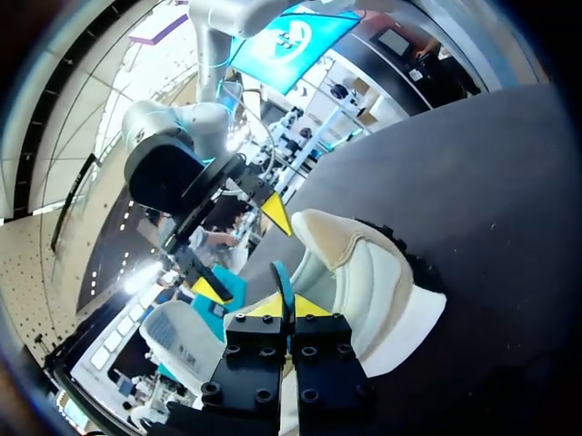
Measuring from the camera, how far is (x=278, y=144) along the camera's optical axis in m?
2.94

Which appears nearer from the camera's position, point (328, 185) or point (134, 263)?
point (328, 185)

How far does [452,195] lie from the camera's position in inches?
5.65

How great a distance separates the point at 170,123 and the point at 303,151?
2.36 m

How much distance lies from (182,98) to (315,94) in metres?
3.79

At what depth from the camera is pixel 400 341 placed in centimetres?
9.4

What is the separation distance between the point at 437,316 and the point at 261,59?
1553 mm

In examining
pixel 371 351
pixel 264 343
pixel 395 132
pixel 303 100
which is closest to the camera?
pixel 264 343

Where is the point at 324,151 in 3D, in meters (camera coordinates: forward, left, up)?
(4.456, -0.856, 1.759)

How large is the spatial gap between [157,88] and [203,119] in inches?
244.84

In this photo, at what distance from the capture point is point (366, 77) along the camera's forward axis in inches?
51.03

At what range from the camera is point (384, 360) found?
0.10m

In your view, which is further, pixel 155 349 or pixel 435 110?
pixel 435 110

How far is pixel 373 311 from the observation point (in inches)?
3.49

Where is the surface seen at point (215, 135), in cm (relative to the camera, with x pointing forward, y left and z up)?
(30.6, 13.3, 15.8)

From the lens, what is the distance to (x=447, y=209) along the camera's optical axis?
0.14 meters

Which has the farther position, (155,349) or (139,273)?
(139,273)

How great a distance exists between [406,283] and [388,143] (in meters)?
0.35

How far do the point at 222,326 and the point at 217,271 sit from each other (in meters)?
0.27

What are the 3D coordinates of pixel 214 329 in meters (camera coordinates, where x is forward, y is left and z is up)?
(0.378, 0.177, -0.251)

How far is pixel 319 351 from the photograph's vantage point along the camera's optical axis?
2.66 inches

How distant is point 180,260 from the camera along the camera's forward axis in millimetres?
179

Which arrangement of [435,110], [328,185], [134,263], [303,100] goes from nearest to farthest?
[435,110] → [328,185] → [303,100] → [134,263]
